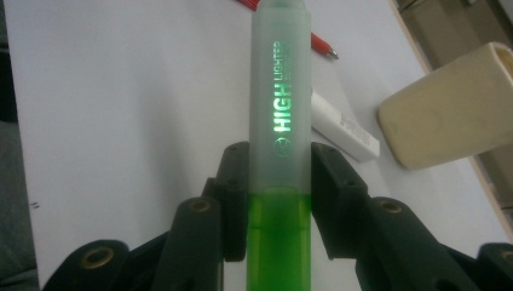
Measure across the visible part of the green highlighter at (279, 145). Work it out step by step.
Physical span ~ 1.8 cm
Edge pixels: (251, 145), (309, 145)
Span in pixels = 309 - 251 = 58 px
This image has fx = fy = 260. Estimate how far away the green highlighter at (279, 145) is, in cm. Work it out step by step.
Depth = focal length * physical span / span in pixels = 260 * 1.8 / 58 = 8.1 cm
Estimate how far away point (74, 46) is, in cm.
14.5
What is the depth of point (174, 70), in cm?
17.4
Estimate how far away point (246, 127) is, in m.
0.190
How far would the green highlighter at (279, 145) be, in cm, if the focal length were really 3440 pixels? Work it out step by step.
Depth = focal length * physical span / span in pixels = 3440 * 1.8 / 58 = 106.8 cm
